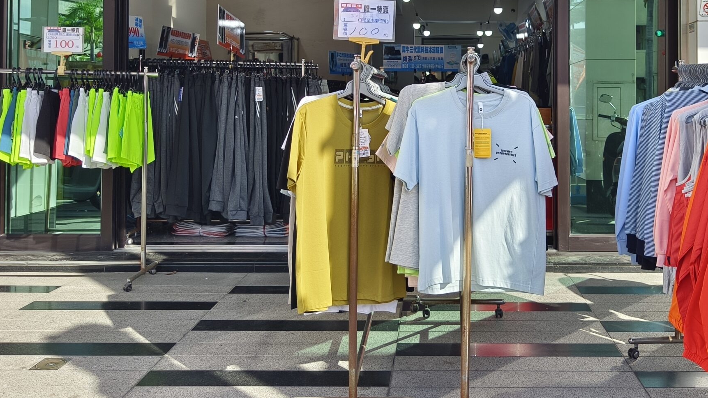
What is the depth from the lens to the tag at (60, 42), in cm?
400.0
